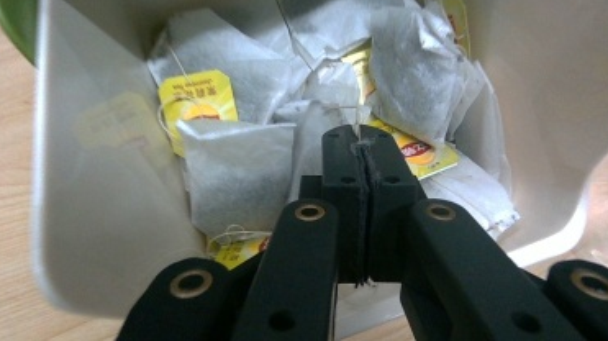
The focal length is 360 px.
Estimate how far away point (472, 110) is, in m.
0.135
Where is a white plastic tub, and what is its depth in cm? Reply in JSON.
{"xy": [571, 31], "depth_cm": 9.8}
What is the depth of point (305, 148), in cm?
12.1
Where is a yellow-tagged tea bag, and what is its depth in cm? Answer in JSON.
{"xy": [197, 97], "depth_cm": 13.8}
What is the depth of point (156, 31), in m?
0.152
